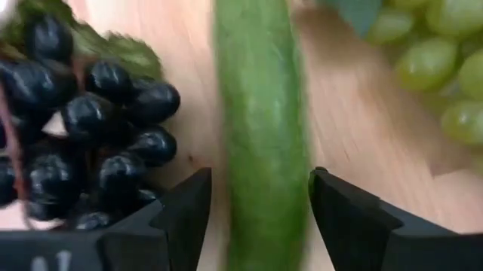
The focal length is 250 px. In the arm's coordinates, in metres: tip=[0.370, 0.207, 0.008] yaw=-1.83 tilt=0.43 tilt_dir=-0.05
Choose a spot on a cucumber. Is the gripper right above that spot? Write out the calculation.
Cucumber: at (259, 129)
Going straight down, the gripper lands at: (265, 176)
Gap right in the picture ≈ -0.002 m
Gap up in the picture ≈ 0.020 m
Picture right, in the arm's axes = (cos(yaw), sin(yaw)) = (cos(-1.83), sin(-1.83)) = (-0.256, -0.967)
Picture up, in the arm's axes = (-sin(yaw), cos(yaw)) = (0.967, -0.256)
Move = gap right · picture right + gap up · picture up = -0.002 · (-0.256, -0.967) + 0.020 · (0.967, -0.256) = (0.020, -0.003) m
New position = tip + move = (0.370, 0.207) + (0.020, -0.003) = (0.390, 0.204) m
Length of the move = √(0.020² + (-0.003)²) = 0.02022 m
Lined up (within 0.02 m)? 0.02022 ≥ 0.02, so no
